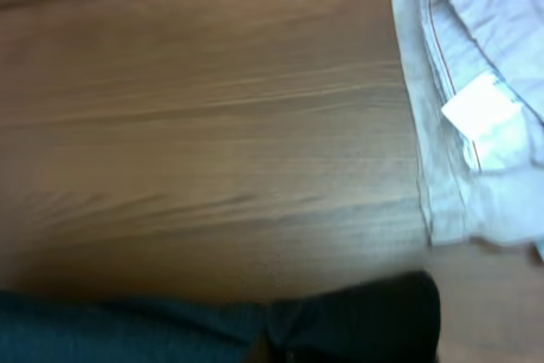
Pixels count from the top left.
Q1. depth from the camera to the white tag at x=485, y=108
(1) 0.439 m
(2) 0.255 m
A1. 2

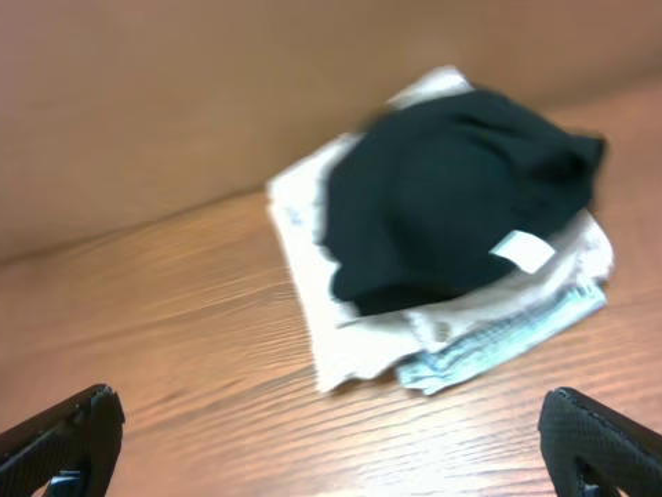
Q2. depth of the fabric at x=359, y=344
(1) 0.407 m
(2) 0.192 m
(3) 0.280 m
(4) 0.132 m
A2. 1

